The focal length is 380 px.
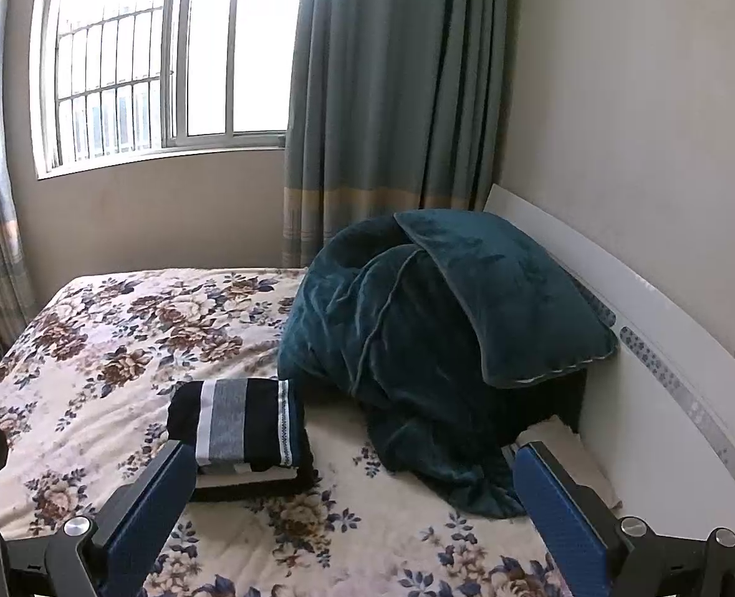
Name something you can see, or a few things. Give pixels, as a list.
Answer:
- white headboard (700,409)

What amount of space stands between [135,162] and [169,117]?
0.261 m

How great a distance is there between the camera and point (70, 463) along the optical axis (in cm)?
62.5

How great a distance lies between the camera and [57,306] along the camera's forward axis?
1166 mm

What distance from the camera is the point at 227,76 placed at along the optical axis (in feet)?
4.520

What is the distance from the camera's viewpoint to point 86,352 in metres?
0.962

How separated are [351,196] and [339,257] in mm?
511

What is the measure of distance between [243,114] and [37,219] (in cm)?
119.7

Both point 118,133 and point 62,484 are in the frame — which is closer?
point 62,484

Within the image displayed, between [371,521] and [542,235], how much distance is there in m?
1.004

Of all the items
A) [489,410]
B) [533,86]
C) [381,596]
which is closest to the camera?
[381,596]

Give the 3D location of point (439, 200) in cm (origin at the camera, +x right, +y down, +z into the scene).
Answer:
(30.9, -42.4, 158.9)

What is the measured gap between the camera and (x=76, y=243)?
1.510m

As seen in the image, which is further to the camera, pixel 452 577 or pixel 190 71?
pixel 190 71

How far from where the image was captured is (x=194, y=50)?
4.349 feet

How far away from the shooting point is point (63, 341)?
39.18 inches

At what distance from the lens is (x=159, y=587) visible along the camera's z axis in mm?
454

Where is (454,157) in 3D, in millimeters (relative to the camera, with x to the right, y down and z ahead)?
(369, -599, 1521)
